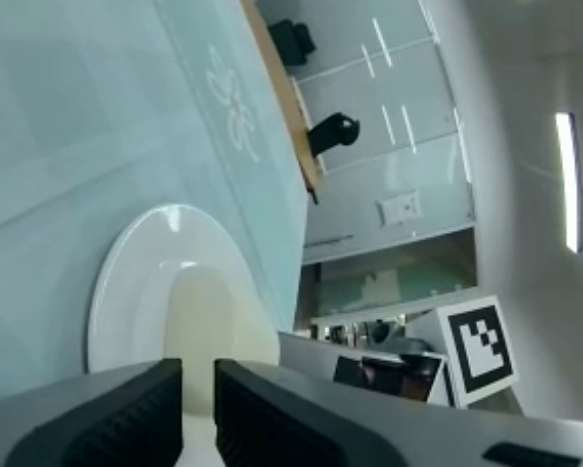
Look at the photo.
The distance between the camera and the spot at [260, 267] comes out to 0.33 meters.
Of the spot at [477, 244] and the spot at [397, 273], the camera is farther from the spot at [397, 273].
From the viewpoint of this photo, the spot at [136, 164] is 0.15 meters away.
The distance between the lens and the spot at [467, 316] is 0.20 meters.
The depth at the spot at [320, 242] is 3.99 meters.
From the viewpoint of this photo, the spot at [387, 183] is 3.68 meters away.
